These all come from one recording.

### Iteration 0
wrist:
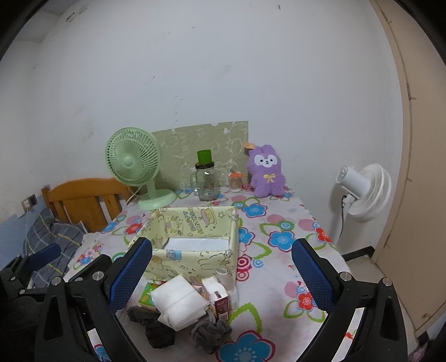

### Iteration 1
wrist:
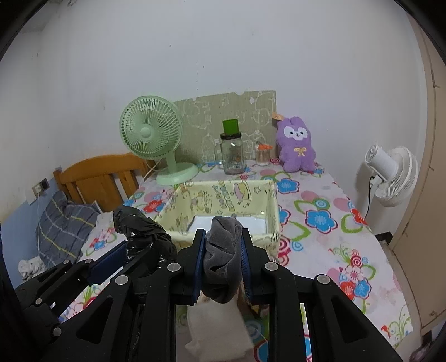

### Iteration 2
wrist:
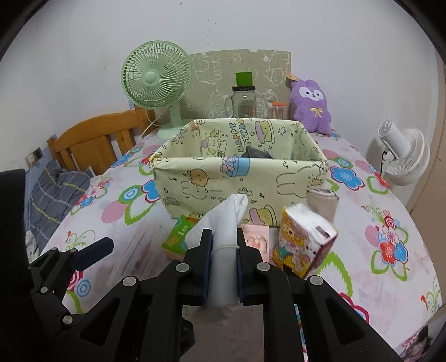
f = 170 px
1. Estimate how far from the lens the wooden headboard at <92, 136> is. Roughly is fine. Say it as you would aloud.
six hundred ninety-two millimetres
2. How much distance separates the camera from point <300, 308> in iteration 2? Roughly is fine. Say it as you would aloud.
sixty-one millimetres
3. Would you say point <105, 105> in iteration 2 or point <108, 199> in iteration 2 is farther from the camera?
point <105, 105> in iteration 2
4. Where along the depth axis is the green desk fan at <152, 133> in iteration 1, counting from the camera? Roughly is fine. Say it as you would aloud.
four hundred sixty-one millimetres
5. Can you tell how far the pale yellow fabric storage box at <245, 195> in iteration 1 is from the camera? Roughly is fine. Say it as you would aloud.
three hundred forty-eight millimetres
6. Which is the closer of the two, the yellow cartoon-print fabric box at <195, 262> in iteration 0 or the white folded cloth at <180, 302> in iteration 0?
the white folded cloth
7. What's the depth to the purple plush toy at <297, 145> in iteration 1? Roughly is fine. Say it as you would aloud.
five hundred thirty-two millimetres
